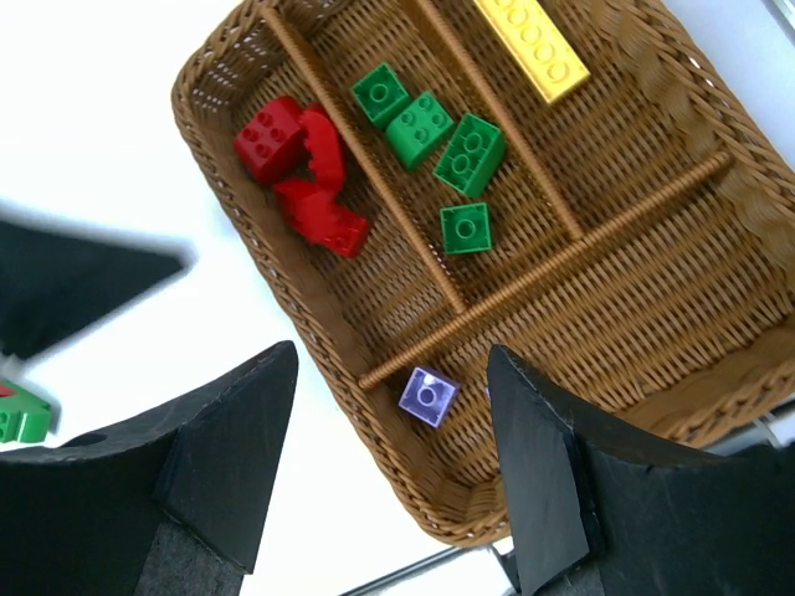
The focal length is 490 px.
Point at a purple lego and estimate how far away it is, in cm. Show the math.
Pixel: (427, 395)
Edges: (406, 384), (450, 408)
Span in the image = √((450 − 406)² + (408 − 384)²) = 50 px
Real span ≈ 3.6 cm
Distance = focal length × real span / span in the image = 490 × 3.6 / 50 = 35.3 cm
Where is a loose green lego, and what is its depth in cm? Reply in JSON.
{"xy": [22, 416], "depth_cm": 45.8}
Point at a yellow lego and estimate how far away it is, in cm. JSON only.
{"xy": [532, 47], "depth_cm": 32.4}
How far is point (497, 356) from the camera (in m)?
0.132
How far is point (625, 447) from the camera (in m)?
0.073
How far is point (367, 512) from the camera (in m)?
0.390
